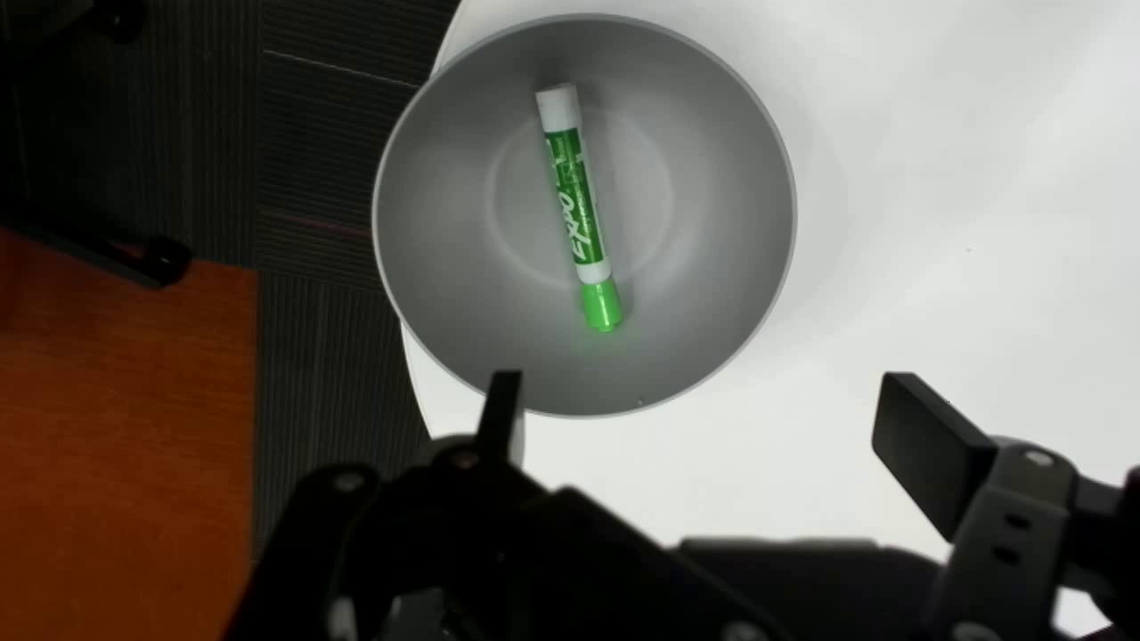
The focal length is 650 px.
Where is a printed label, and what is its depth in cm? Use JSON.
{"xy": [564, 143], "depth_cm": 28.9}
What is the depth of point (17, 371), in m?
1.188
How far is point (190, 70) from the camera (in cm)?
96.4
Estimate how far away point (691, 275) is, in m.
0.324
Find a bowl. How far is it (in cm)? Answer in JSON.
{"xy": [690, 170], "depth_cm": 31.0}
